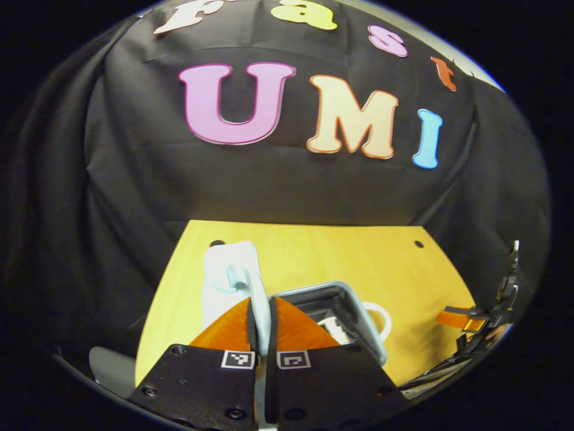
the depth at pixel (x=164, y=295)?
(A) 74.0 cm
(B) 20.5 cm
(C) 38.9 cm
(C) 38.9 cm
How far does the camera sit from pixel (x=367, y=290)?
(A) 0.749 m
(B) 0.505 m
(B) 0.505 m
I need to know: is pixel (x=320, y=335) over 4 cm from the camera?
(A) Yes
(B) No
(A) Yes
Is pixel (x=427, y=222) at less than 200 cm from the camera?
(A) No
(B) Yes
(B) Yes
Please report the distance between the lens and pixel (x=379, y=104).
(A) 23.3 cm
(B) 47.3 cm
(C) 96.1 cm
(B) 47.3 cm
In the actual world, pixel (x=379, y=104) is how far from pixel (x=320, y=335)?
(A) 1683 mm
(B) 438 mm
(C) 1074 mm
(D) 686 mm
(D) 686 mm
